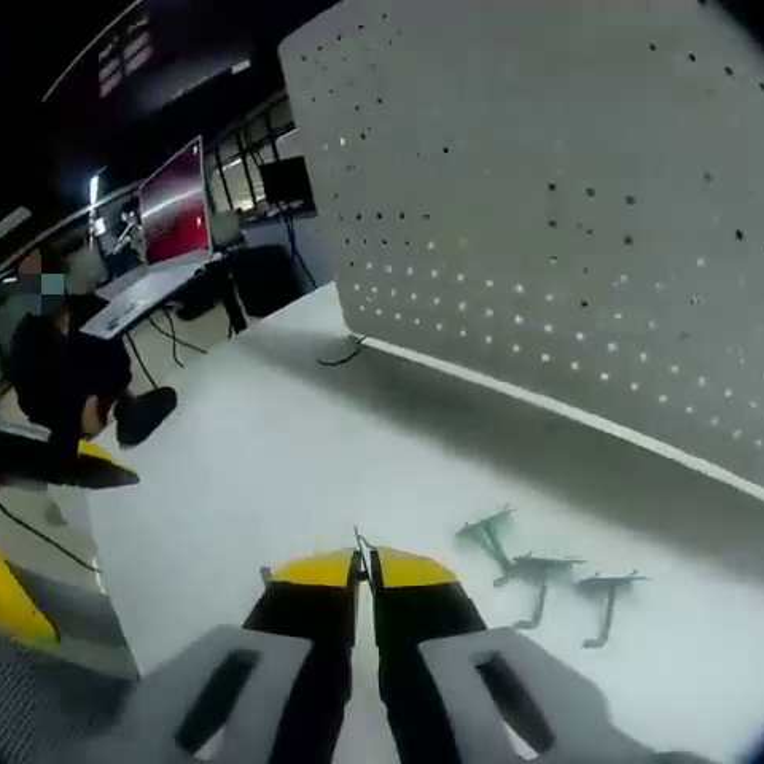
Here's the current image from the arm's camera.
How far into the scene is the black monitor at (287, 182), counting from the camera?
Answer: 2359 mm
